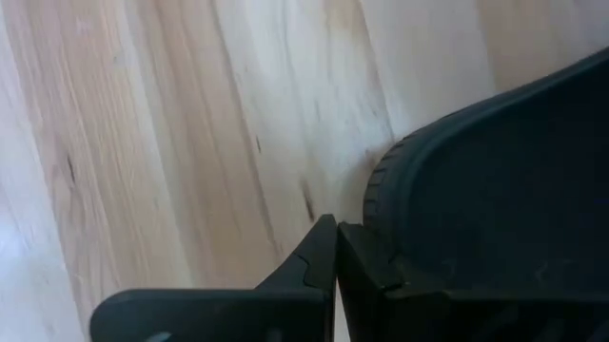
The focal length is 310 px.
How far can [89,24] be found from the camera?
11.6 centimetres

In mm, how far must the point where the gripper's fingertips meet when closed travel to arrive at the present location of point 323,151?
28

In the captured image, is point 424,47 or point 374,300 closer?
point 374,300

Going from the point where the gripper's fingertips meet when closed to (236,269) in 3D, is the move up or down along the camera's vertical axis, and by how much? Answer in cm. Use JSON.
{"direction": "down", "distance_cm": 1.8}

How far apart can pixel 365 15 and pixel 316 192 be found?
0.071m

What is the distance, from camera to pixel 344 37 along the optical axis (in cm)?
11.9

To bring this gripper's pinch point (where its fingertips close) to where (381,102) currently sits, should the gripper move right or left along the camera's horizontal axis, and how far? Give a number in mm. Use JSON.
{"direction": "right", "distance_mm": 18}

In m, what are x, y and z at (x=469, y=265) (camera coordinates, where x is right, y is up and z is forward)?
(0.062, -0.036, 0.117)

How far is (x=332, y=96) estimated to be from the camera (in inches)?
4.66

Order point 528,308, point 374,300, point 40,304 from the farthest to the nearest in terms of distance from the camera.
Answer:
point 40,304
point 374,300
point 528,308

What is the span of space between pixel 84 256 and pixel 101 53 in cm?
7.7

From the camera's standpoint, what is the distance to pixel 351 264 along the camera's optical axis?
0.262 feet

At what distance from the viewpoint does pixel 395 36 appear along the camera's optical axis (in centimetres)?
11.9

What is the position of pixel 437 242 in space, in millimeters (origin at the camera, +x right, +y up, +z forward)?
(50, -27, 117)

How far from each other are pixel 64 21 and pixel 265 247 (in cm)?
11.4

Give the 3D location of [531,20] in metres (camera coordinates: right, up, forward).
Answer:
(0.089, 0.060, 0.121)

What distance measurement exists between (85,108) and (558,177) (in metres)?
0.181

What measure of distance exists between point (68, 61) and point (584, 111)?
198 mm

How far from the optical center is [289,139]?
11.8cm

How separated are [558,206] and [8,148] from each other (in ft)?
0.686

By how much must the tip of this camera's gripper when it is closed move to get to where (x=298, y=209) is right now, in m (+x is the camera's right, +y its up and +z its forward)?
(-0.013, 0.004, 0.008)

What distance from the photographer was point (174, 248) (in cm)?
11.6

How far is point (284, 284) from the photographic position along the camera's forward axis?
6.0 cm

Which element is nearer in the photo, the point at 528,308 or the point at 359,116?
the point at 528,308

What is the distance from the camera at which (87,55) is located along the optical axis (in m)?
0.116

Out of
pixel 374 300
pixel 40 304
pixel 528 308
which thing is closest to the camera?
pixel 528 308

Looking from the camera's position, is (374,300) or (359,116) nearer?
(374,300)
